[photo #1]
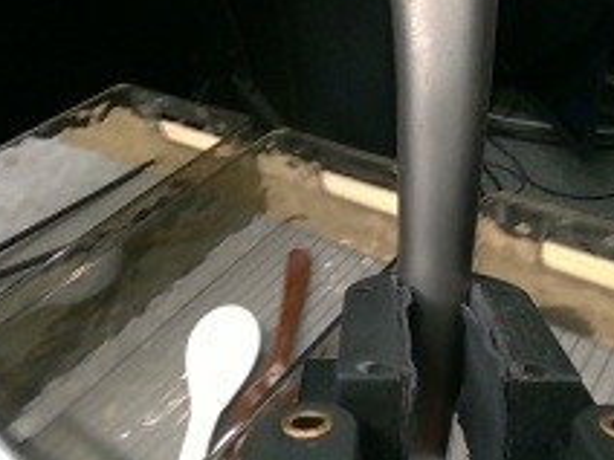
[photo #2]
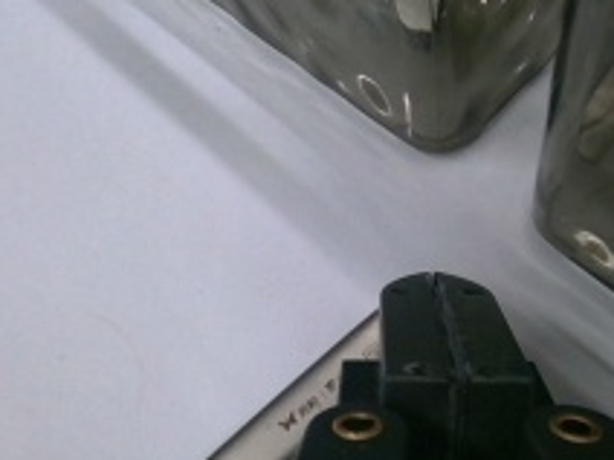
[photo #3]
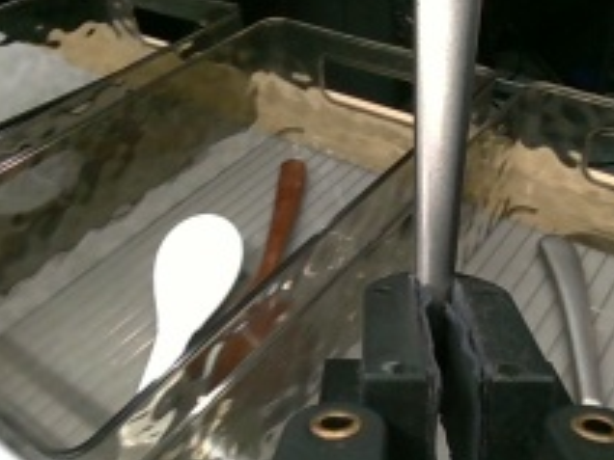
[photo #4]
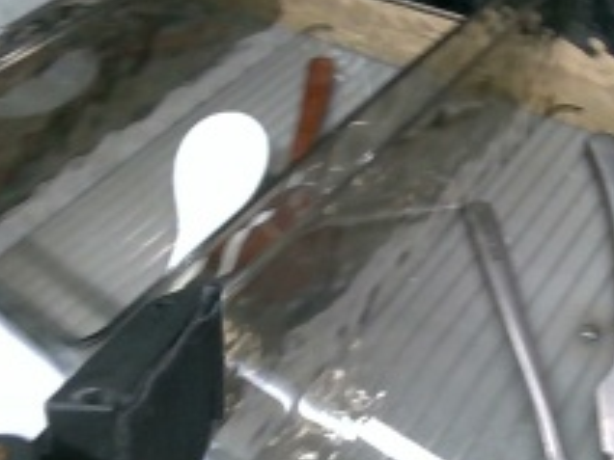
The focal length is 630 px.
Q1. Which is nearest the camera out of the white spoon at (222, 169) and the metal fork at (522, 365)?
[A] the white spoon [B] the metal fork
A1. [B] the metal fork

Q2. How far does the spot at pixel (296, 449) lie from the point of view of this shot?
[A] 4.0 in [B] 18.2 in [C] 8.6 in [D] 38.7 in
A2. [C] 8.6 in

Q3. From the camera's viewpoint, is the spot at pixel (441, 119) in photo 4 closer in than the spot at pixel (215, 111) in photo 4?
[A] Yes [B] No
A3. [A] Yes

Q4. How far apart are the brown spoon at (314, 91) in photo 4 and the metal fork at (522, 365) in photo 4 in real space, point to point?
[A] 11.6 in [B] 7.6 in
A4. [B] 7.6 in

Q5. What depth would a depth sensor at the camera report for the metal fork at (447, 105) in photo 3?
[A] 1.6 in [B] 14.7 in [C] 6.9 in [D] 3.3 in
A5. [D] 3.3 in

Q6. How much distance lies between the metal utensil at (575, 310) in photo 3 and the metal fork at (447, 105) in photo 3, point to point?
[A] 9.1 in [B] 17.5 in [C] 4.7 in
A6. [A] 9.1 in

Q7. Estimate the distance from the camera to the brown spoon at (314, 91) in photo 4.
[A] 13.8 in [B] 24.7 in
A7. [A] 13.8 in

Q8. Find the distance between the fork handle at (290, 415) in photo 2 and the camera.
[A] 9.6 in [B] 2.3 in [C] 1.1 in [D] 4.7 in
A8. [D] 4.7 in

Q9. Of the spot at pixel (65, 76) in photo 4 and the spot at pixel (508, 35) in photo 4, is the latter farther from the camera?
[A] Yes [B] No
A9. [B] No

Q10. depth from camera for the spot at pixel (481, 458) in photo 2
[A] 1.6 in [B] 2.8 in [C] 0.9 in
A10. [B] 2.8 in

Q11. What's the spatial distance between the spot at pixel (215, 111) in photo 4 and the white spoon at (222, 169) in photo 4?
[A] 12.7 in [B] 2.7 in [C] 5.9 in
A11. [B] 2.7 in

